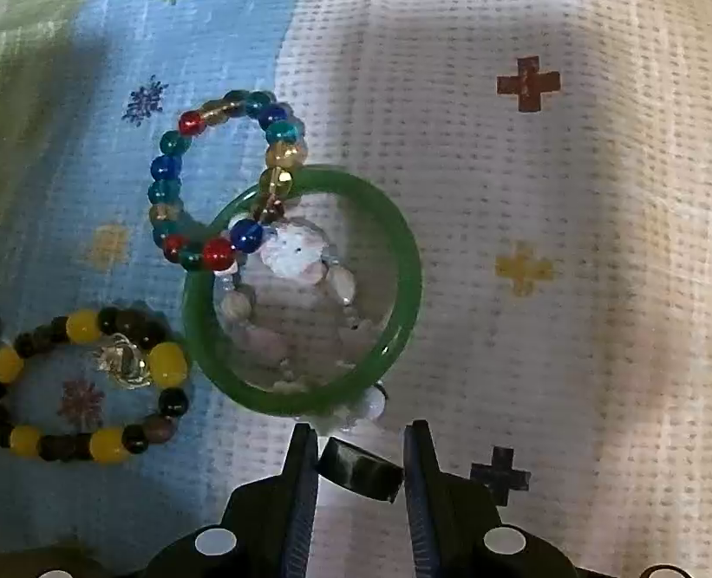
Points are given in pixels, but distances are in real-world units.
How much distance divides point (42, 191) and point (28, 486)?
0.119 meters

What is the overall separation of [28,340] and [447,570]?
17.3 centimetres

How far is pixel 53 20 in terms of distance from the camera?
0.709 feet

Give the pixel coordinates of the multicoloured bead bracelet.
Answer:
(219, 174)

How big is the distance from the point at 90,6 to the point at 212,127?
11.8 centimetres

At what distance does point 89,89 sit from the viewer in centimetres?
19.8

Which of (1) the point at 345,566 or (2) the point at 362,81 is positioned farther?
(2) the point at 362,81

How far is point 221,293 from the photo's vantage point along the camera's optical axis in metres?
0.163

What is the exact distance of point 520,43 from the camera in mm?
155

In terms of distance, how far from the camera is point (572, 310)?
0.450 ft

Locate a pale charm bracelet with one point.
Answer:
[297, 304]

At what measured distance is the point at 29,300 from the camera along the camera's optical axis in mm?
182

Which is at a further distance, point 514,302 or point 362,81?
point 362,81

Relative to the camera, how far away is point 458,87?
15.8 cm

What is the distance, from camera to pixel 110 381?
168 mm

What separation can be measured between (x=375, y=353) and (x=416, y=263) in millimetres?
28

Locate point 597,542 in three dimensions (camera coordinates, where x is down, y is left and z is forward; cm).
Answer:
(6.8, -6.5, 12.2)

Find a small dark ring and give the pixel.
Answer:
(360,466)

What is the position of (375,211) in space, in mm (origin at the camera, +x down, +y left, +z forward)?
(-22, -6, 154)

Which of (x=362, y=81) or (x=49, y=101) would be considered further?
(x=49, y=101)
